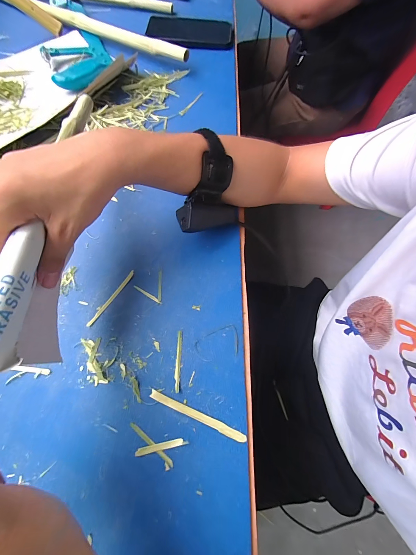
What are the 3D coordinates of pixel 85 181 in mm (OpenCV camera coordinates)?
(-101, -79, 208)

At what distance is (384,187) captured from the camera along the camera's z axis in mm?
261

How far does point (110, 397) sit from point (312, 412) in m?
0.408

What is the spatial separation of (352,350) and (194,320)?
0.242 metres

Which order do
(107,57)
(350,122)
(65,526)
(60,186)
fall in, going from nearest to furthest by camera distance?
(65,526), (60,186), (107,57), (350,122)

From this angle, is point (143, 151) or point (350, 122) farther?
point (350, 122)

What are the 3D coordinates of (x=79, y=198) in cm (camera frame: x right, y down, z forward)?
(-10.6, -6.6, 21.0)

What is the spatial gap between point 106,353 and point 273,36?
4.140 ft

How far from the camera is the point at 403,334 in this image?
0.868 feet

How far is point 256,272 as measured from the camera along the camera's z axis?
4.320 ft

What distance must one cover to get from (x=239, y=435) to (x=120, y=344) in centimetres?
15.4

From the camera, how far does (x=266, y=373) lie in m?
0.544

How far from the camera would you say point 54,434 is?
0.250m

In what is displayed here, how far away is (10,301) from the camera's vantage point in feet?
0.580

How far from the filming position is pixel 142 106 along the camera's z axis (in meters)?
0.422

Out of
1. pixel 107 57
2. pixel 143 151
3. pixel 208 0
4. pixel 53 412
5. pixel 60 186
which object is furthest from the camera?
pixel 208 0

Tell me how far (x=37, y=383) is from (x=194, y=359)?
0.166 m

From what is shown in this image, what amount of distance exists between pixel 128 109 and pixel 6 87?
0.210m

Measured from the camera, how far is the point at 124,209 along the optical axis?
346mm

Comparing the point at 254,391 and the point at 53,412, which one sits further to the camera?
the point at 254,391

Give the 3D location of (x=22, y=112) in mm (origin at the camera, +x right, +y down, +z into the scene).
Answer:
(-300, -266, 408)

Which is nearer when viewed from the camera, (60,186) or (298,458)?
(60,186)

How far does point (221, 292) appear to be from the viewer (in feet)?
1.005
